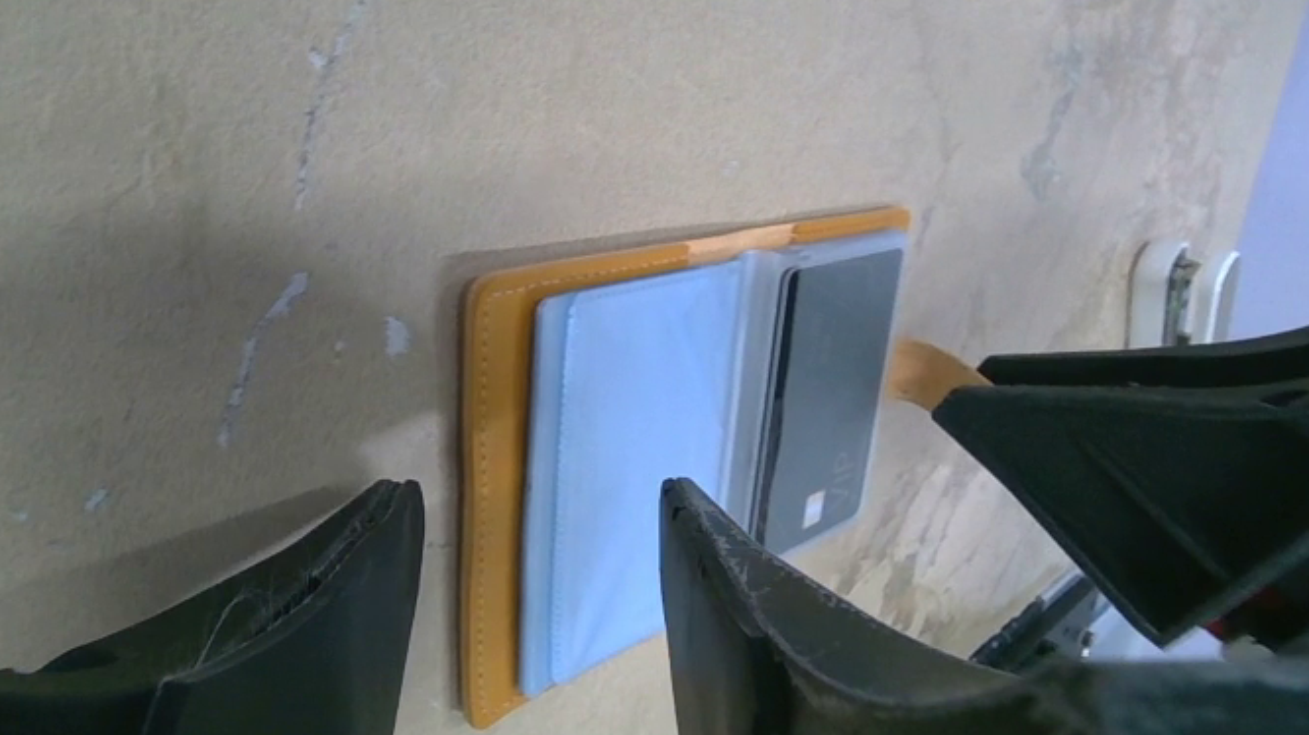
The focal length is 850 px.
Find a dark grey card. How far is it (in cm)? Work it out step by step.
Position in the image: (830, 380)
Edges: (800, 544), (845, 258)
Size in pixels = √((845 - 800)² + (544 - 258)²) = 290 px
Actual size ≈ 8.5 cm
Distance from the camera = focal length · actual size / size in pixels = 850 · 8.5 / 290 = 24.9 cm
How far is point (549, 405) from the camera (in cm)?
17.3
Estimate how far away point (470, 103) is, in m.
0.147
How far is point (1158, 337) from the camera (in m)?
0.436
